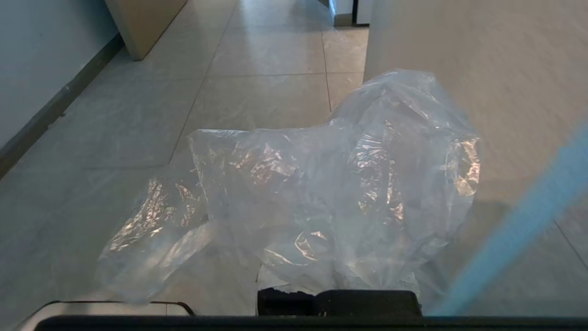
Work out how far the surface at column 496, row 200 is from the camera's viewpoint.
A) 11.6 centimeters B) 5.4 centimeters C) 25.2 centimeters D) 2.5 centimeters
C
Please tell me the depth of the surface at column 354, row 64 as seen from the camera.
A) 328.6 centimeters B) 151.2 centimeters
B
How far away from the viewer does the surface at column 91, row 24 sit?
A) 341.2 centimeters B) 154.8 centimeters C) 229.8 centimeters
B
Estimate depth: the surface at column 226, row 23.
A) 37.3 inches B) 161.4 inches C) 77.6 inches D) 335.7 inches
C
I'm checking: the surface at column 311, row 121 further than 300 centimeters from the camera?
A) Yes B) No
B
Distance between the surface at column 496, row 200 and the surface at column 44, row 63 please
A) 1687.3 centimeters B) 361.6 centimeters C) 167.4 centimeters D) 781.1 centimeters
C
